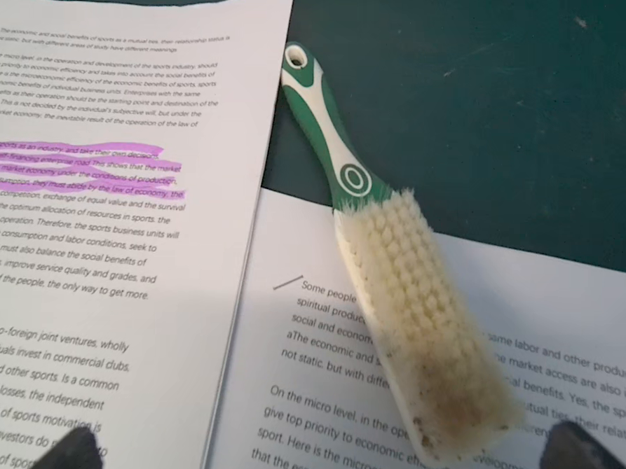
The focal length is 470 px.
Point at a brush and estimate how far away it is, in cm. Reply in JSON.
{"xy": [410, 306], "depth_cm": 15.8}
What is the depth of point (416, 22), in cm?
27.2
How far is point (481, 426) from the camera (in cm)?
13.7
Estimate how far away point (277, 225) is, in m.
0.201
